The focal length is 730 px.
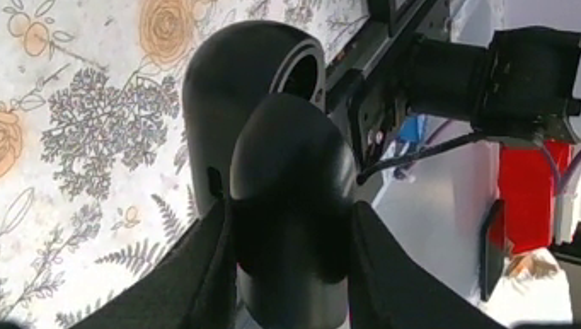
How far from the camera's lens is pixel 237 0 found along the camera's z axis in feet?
1.268

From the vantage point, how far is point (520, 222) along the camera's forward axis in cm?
104.1

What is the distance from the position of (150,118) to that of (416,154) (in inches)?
11.99

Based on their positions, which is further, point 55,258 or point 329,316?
point 55,258

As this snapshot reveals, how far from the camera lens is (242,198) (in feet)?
0.423

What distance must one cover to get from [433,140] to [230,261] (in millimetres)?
599

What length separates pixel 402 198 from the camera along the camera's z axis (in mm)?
685

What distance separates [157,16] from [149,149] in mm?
63

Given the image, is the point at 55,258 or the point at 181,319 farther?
the point at 55,258

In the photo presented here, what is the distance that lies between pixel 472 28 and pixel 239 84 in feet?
2.197

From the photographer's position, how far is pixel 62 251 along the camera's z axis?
313 mm

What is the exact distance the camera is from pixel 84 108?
30.7 cm

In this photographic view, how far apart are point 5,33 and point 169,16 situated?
0.092m

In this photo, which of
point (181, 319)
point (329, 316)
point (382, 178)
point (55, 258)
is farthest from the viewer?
point (382, 178)

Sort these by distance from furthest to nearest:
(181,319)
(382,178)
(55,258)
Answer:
(382,178)
(55,258)
(181,319)

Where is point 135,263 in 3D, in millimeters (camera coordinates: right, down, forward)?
(-74, 47, 357)

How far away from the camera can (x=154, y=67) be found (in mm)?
341

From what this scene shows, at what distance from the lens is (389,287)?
98 mm

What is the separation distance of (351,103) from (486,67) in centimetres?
11.8

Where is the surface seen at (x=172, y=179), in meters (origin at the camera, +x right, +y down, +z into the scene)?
(-0.059, 0.007, 0.371)

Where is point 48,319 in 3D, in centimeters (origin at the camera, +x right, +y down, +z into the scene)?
(-10.2, 6.5, 31.5)

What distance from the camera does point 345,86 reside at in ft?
1.689
